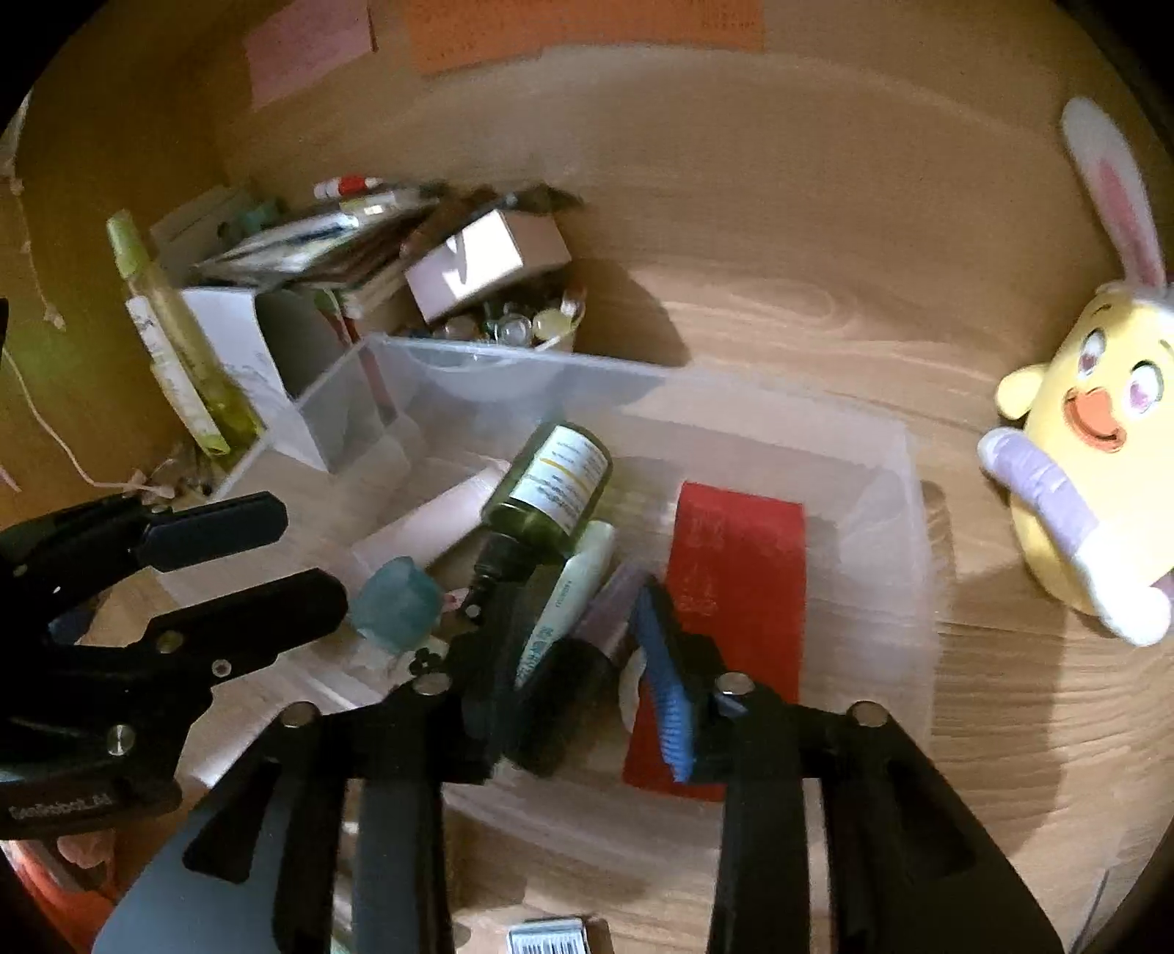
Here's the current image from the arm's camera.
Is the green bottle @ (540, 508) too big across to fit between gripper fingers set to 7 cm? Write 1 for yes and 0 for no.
0
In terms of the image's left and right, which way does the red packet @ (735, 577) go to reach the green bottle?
left
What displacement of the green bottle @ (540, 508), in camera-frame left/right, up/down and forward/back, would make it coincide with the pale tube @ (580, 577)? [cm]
1.5 cm to the right; 2.8 cm down; 0.5 cm forward
